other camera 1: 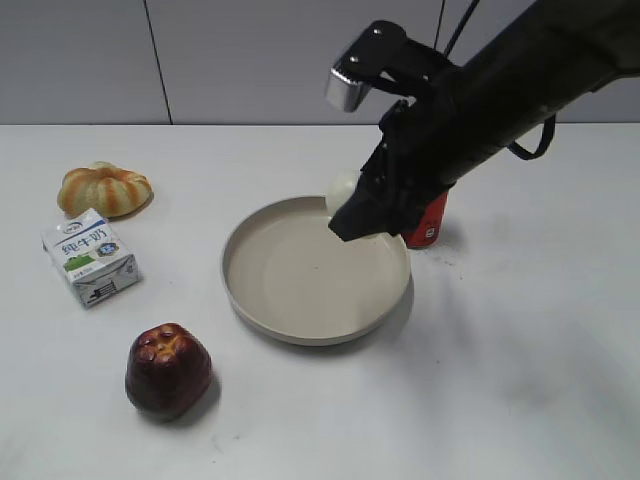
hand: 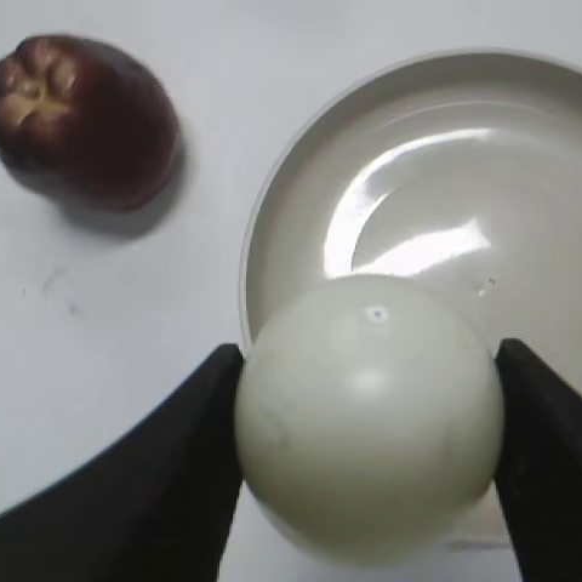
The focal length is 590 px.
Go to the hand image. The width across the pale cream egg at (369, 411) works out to 1.8 inches.
